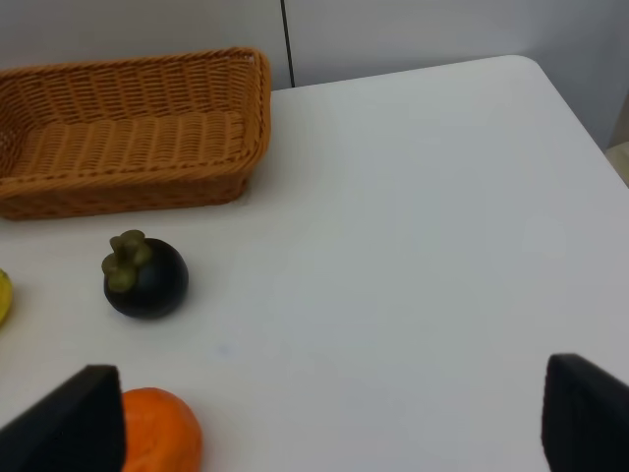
From the viewpoint of this shot, is the orange near (157, 432) under 18 cm away?
(a) No
(b) Yes
a

the depth at the spot at pixel (406, 377)?
(a) 20.8 cm
(b) 42.3 cm
b

Distance from camera to the spot at pixel (606, 32) minus distance to the spot at pixel (94, 431): what is it?
(a) 60.4 cm
(b) 105.0 cm
(c) 34.7 cm
(d) 182.5 cm
a

Length of the straight line joining the orange near (157, 432) and the spot at pixel (606, 32)?
(a) 114.0 cm
(b) 23.2 cm
(c) 67.1 cm
(d) 39.4 cm
c

Need depth of the spot at pixel (408, 136) from the camera.
(a) 94.4 cm
(b) 61.5 cm
b

Depth to the spot at pixel (449, 386), please.
(a) 41.5 cm
(b) 60.1 cm
a

Please tell me the depth of the spot at pixel (574, 99) as seen from the camera.
(a) 77.7 cm
(b) 136.8 cm
a

Report the depth value at the spot at pixel (269, 343).
(a) 45.3 cm
(b) 83.3 cm
a

